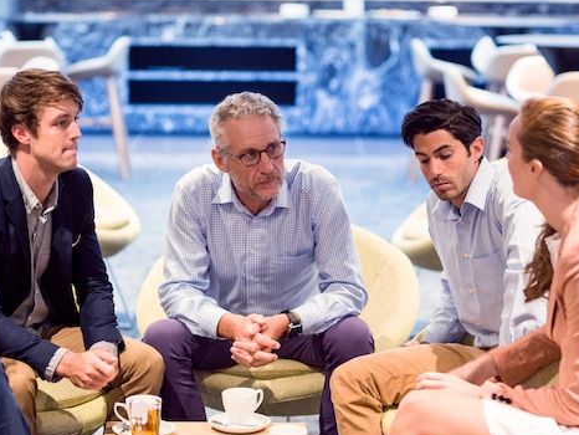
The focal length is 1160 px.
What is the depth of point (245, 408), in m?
2.803
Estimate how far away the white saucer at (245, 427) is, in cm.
278.9
